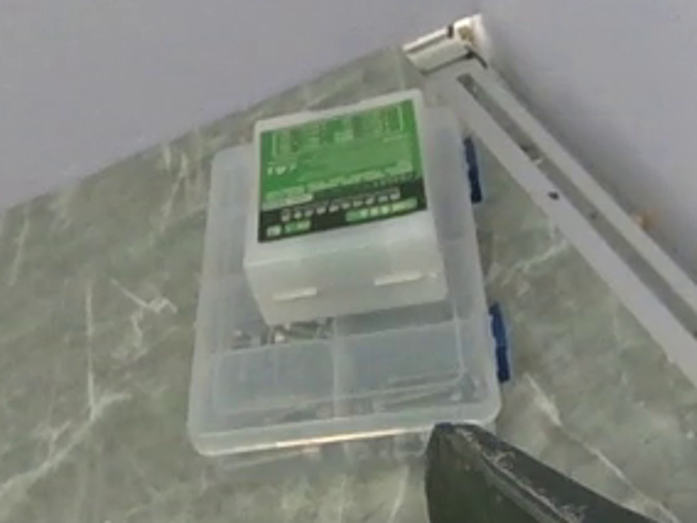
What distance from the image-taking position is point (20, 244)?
65.1 cm

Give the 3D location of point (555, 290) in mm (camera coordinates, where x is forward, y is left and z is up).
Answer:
(542, -97, -15)

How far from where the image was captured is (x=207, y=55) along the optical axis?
26.58 inches

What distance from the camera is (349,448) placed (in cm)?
47.5

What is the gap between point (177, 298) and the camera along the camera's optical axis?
589mm

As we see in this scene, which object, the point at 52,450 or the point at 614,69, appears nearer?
the point at 52,450

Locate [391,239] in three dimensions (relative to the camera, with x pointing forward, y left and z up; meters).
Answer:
(0.466, -0.016, 0.009)

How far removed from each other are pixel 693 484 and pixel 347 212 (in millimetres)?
180

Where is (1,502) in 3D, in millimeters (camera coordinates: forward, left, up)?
(510, 174, -121)

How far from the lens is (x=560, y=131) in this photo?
680 mm

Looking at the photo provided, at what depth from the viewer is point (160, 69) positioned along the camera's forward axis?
66.9cm

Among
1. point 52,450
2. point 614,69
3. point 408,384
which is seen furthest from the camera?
point 614,69

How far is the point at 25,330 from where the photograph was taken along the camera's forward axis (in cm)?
59.5

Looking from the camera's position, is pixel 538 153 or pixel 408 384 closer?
pixel 408 384

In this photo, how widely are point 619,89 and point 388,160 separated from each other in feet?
0.507

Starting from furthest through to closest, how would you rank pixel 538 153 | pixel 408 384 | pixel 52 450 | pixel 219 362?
pixel 538 153 → pixel 52 450 → pixel 219 362 → pixel 408 384

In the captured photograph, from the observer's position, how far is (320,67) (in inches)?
28.09

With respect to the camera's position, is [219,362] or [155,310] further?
[155,310]

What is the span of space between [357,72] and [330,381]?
0.979ft

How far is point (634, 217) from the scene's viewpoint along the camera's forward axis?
0.613 m

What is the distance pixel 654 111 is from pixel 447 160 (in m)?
0.106

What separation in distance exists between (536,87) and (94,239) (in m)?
0.289

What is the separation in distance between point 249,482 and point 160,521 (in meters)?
0.045
